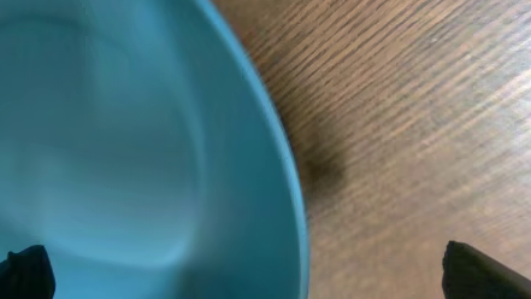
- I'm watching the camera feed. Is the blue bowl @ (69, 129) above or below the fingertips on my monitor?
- Above
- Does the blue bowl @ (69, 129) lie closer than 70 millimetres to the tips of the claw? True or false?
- False
